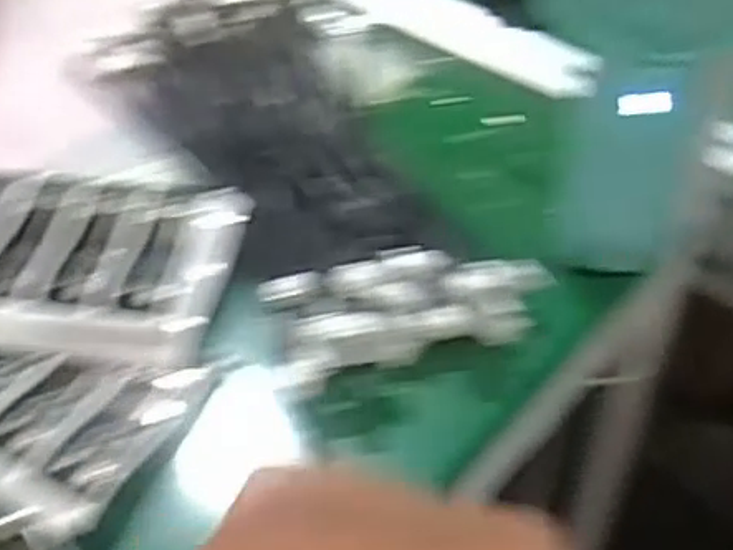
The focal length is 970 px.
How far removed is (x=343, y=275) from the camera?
36.7 centimetres

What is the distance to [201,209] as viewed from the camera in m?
0.413

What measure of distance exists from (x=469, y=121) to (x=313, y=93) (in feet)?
0.266

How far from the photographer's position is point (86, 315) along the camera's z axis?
0.367m

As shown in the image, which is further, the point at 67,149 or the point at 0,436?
the point at 67,149

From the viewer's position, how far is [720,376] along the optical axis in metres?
1.146

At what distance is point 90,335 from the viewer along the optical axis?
36.8cm

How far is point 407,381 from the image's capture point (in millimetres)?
383

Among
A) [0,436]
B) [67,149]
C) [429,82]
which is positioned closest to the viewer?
[0,436]

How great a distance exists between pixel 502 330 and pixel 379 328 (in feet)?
0.170

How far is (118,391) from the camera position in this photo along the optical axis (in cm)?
36.2

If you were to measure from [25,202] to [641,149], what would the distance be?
10.11 inches

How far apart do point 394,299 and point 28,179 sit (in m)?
0.176

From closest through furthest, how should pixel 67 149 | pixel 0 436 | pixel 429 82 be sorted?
pixel 0 436
pixel 67 149
pixel 429 82

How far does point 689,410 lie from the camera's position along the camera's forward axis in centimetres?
116.6

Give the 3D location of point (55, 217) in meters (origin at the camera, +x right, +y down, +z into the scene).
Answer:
(-0.133, -0.025, 0.407)

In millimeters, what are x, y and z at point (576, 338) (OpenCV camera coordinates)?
(89, 26, 426)

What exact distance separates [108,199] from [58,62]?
13.6 cm

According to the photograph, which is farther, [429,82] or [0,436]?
[429,82]

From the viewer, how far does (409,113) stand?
49.3 centimetres

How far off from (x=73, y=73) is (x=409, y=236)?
218mm

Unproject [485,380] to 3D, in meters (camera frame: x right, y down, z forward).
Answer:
(0.045, 0.039, 0.382)
